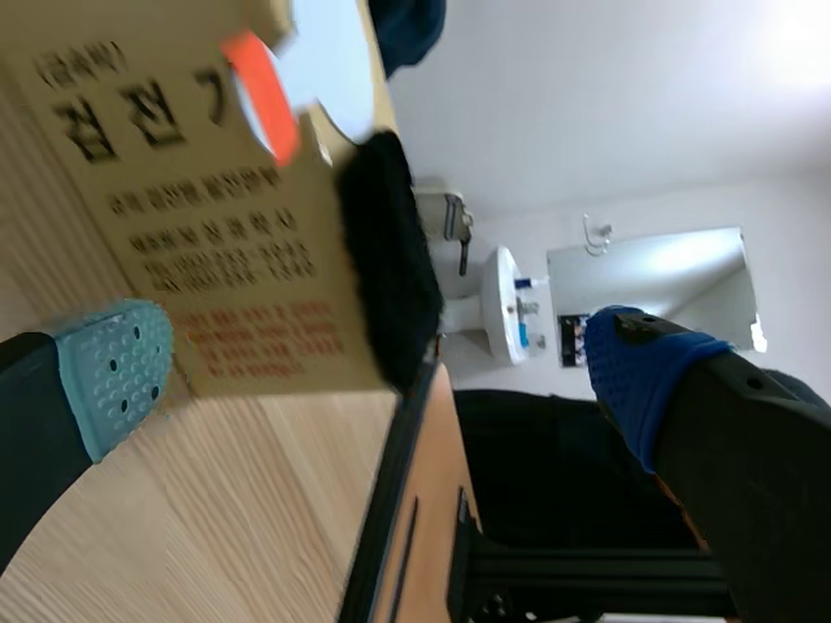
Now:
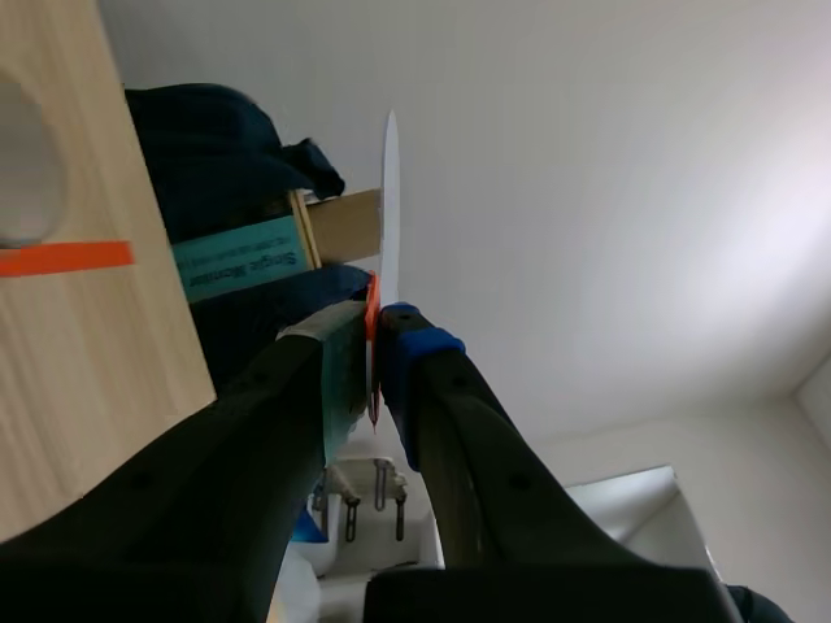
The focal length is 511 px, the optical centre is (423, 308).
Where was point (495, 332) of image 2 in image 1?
[589, 50]
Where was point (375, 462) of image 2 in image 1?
[447, 197]
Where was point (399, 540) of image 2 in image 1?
[461, 276]
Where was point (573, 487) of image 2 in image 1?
[635, 240]
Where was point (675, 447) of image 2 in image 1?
[750, 209]
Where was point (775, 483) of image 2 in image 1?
out of view
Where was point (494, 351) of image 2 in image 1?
[583, 75]
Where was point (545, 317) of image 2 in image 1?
[649, 32]
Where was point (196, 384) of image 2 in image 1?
out of view
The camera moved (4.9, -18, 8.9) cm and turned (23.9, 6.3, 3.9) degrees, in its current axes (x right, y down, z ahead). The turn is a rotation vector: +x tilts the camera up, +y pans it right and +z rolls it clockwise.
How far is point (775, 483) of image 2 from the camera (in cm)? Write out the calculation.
Match in image 1: out of view, so can't triangulate
Depth: about 207.2 cm
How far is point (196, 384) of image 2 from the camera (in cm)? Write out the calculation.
Match in image 1: out of view, so can't triangulate
Depth: about 47.2 cm
